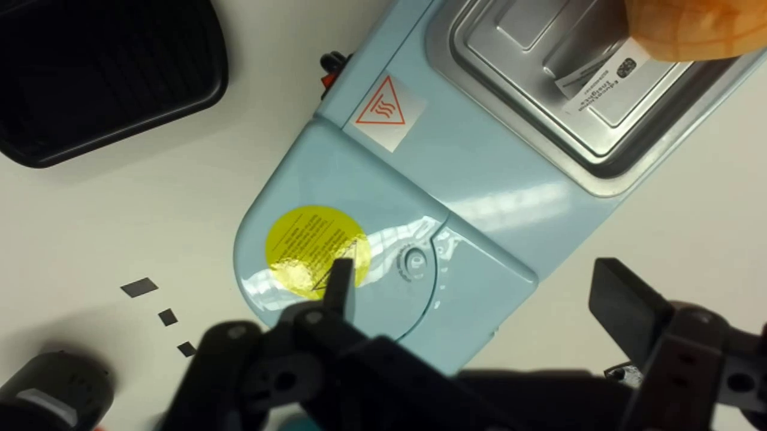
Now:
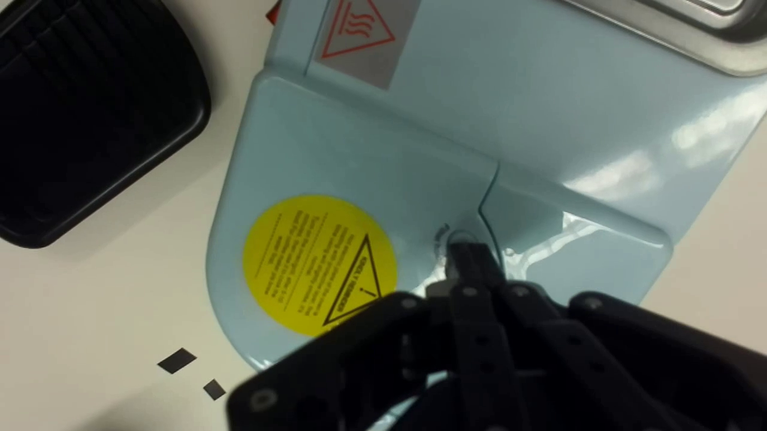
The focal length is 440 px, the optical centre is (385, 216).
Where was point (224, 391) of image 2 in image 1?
[177, 320]
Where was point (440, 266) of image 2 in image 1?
[397, 268]
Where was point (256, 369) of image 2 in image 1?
[255, 311]
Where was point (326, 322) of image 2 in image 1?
[313, 289]
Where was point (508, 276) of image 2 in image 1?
[438, 281]
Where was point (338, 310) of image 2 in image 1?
[324, 283]
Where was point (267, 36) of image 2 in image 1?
[286, 39]
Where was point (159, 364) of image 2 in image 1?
[122, 287]
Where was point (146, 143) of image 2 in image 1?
[159, 101]
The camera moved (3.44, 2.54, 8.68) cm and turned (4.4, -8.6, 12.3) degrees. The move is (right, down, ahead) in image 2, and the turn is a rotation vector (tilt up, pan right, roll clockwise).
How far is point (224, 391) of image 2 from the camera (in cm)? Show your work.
Match in image 1: (177, 320)
Lens distortion: small
Without the rotation = (177, 320) rotated by (-4.4, 8.6, -12.3) degrees = (278, 384)
Parallax in x = 278 − 224 = 54 px
Pixels from centre = 278 − 385 = -107 px
Depth = (focal length × move right − pixels from centre × move ahead) / parallax = (440 × 3.44 − (-107) × 8.68) / 54 = (1513.6 − (-928.76)) / 54 = 2442.36 / 54 = 45.2 cm
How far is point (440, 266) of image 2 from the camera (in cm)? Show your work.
Match in image 1: (397, 268)
Lens distortion: small
Without the rotation = (397, 268) rotated by (-4.4, 8.6, -12.3) degrees = (479, 293)
Parallax in x = 479 − 440 = 39 px
Pixels from centre = 479 − 385 = 94 px
Depth = (focal length × move right − pixels from centre × move ahead) / parallax = (440 × 3.44 − 94 × 8.68) / 39 = (1513.6 − 815.92) / 39 = 697.68 / 39 = 17.9 cm
